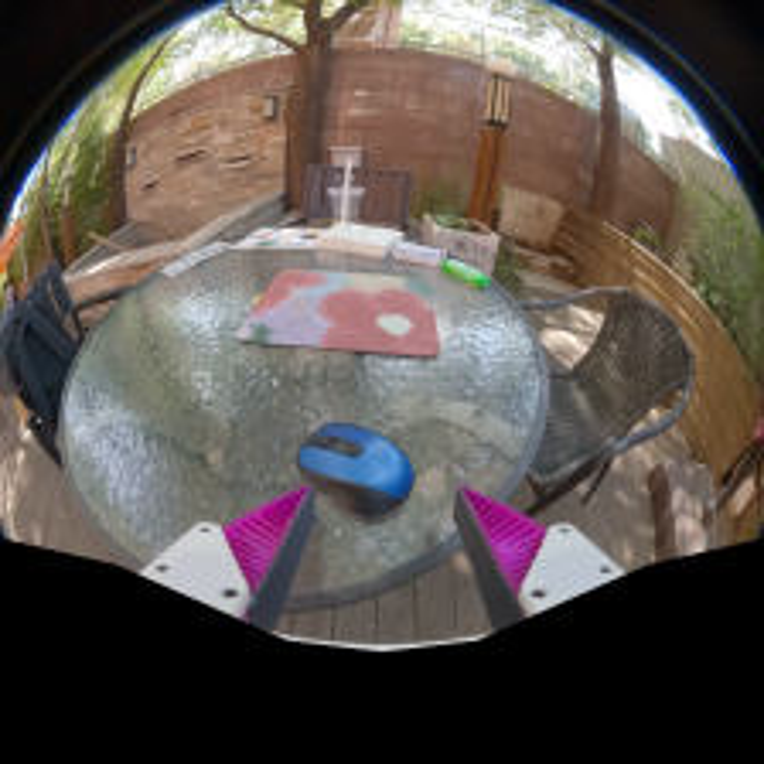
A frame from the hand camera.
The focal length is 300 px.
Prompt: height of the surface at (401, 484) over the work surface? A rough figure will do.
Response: 0.02 m

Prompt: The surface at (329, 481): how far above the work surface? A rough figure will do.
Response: 0.02 m

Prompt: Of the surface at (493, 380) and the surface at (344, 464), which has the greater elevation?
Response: The surface at (344, 464)

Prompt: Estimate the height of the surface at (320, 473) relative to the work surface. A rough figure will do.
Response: 0.02 m

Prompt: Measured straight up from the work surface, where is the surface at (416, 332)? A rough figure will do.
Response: 0.00 m

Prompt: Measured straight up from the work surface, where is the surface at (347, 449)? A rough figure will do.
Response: 0.03 m

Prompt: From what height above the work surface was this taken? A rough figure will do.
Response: 0.22 m

